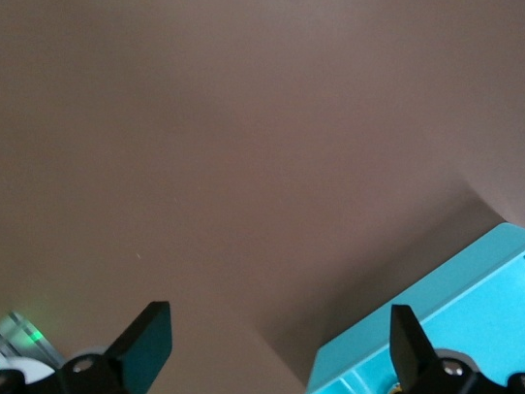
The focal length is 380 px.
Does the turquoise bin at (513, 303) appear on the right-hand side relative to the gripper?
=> yes
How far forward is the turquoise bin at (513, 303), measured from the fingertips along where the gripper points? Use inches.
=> 11.3 inches
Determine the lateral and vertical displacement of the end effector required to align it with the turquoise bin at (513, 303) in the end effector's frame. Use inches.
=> 10.7 inches to the right, 5.3 inches down
